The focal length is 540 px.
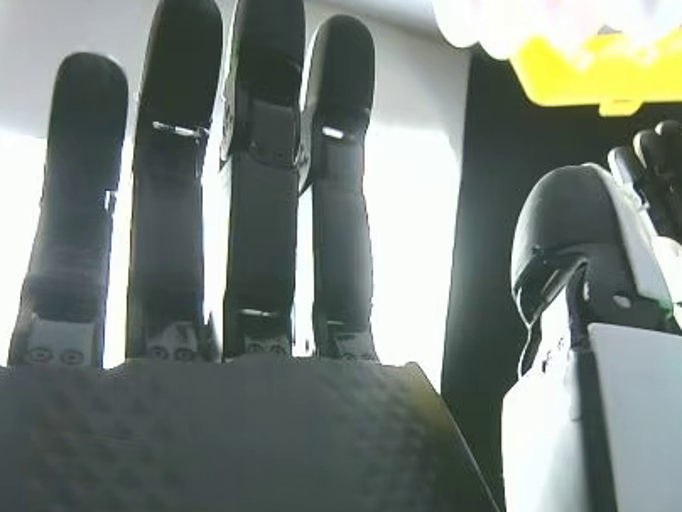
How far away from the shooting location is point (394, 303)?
569mm

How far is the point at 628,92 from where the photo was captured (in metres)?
0.393

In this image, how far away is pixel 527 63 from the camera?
421 millimetres

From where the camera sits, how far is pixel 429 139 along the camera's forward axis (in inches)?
22.65

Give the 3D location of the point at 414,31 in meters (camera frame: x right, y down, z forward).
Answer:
(0.072, -0.217, 0.539)

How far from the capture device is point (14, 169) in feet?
1.142

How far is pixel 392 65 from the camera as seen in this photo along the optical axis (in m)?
0.537

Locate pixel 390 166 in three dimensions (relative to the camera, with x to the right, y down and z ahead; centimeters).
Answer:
(5.0, -8.8, 54.7)

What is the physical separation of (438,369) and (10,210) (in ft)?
1.502

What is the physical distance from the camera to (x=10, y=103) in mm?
343

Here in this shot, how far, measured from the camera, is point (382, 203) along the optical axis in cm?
54.4

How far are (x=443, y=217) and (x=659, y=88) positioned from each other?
0.257 meters

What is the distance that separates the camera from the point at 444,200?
0.595 m

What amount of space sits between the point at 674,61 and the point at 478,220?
0.896ft

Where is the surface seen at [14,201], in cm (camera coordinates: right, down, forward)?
(-20.9, -3.4, 34.9)
